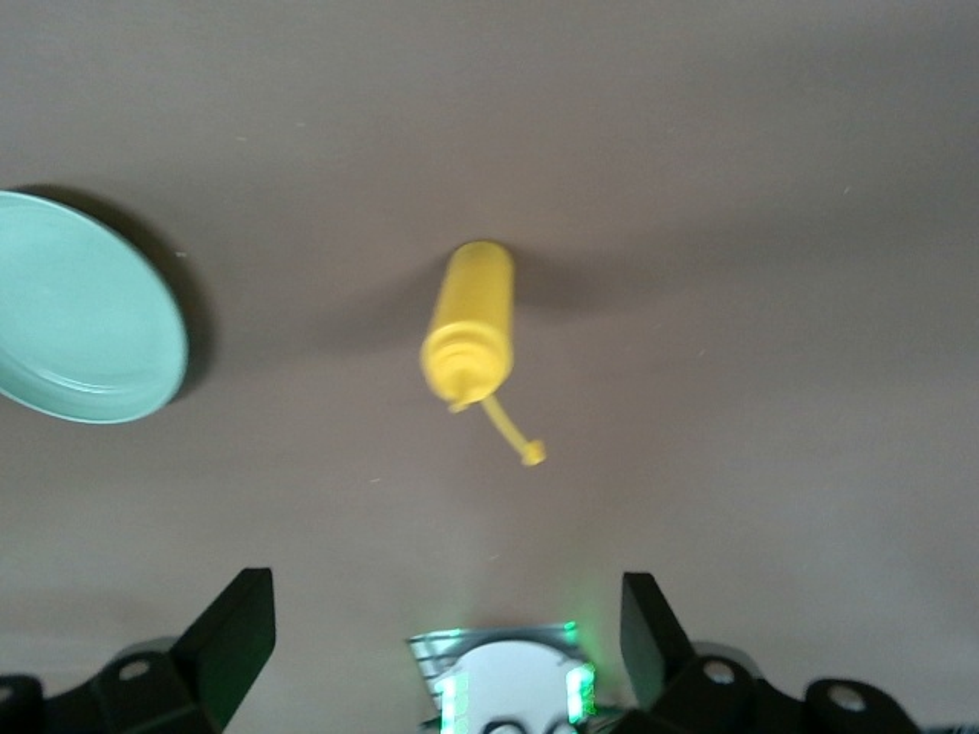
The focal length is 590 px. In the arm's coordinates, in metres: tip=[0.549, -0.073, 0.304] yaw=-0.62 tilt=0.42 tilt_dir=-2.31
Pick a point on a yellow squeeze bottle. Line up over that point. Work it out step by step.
Yellow squeeze bottle: pixel (467, 350)
Spot straight below the gripper: (494, 238)
Error right in the picture ~ -0.009 m
Error up in the picture ~ -0.015 m
Picture right, in the arm's axes = (cos(yaw), sin(yaw)) = (cos(-0.62), sin(-0.62)) = (0.814, -0.581)
Picture up, in the arm's axes = (-sin(yaw), cos(yaw)) = (0.581, 0.814)
Move = error right * picture right + error up * picture up = -0.009 * (0.814, -0.581) + (-0.015) * (0.581, 0.814) = (-0.016, -0.007) m
Target = tip + move = (0.549, -0.073) + (-0.016, -0.007) = (0.533, -0.080) m
Distance to move = sqrt((-0.016)**2 + (-0.007)**2) = 0.017 m
Lined up to begin with (within 0.02 m)? 0.017 < 0.02, so yes
